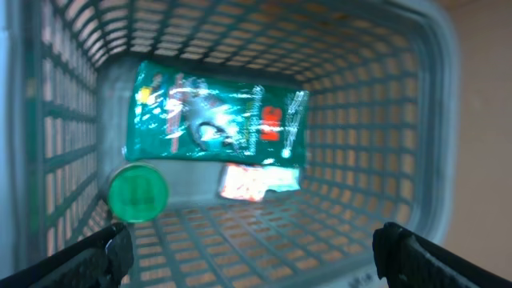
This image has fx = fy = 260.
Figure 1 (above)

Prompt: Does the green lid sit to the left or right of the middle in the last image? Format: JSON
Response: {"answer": "left"}

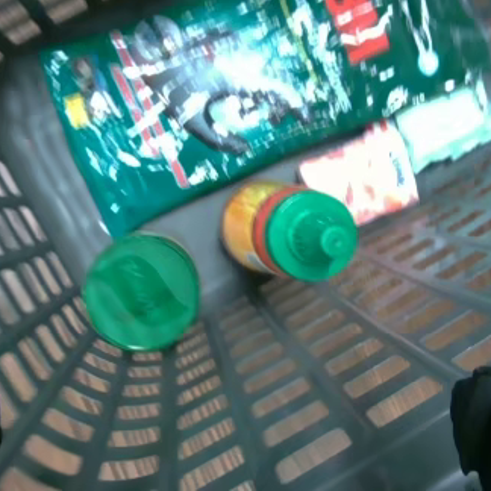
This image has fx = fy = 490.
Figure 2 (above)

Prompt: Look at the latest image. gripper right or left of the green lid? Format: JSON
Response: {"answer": "right"}

